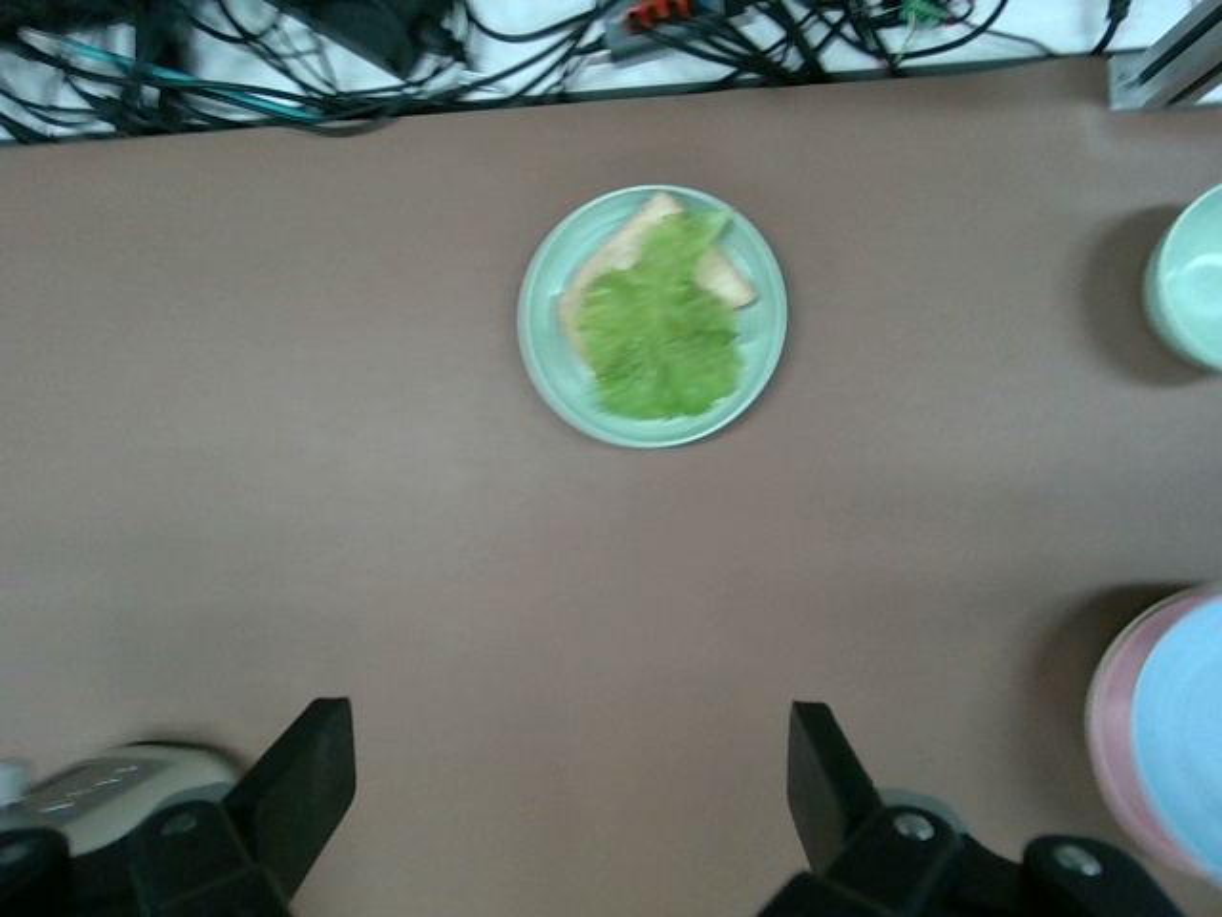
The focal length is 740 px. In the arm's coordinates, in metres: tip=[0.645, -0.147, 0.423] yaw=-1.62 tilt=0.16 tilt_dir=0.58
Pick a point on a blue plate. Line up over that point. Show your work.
Blue plate: at (562, 377)
Where the gripper would land: (655, 565)
Gap right in the picture ≈ -0.069 m
Gap up in the picture ≈ 0.148 m
Picture right, in the arm's axes = (cos(yaw), sin(yaw)) = (cos(-1.62), sin(-1.62)) = (-0.049, -0.999)
Picture up, in the arm's axes = (-sin(yaw), cos(yaw)) = (0.999, -0.049)
Move = gap right · picture right + gap up · picture up = -0.069 · (-0.049, -0.999) + 0.148 · (0.999, -0.049) = (0.151, 0.062) m
Goal = tip + move = (0.645, -0.147) + (0.151, 0.062) = (0.796, -0.085) m
Distance to move = √(0.151² + 0.062²) = 0.163 m
Already lined up (within 0.02 m)? 0.163 ≥ 0.02, so no
